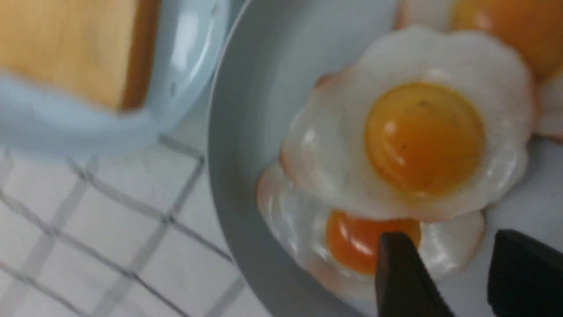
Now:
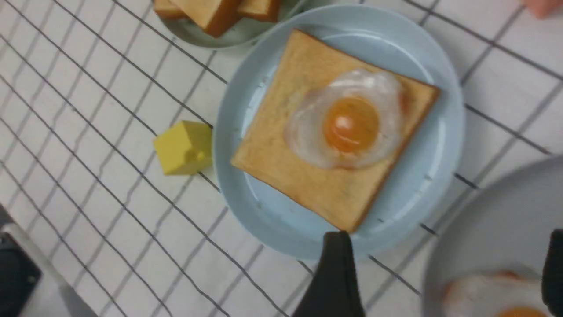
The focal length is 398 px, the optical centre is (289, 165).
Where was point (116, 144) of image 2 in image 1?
out of view
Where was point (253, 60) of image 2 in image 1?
out of view
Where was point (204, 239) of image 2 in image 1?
out of view
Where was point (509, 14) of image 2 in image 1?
out of view
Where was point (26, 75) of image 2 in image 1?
out of view
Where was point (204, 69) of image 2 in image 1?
out of view
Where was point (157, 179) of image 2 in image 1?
out of view
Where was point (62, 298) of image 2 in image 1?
out of view
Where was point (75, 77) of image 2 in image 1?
out of view
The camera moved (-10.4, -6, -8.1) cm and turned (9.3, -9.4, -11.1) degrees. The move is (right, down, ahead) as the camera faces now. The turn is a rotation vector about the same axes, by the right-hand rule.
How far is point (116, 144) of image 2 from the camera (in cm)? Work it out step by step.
In image 1: out of view, so can't triangulate
Estimated depth ≈ 42.3 cm
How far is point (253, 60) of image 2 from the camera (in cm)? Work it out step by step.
In image 1: out of view, so can't triangulate
Estimated depth ≈ 34.0 cm
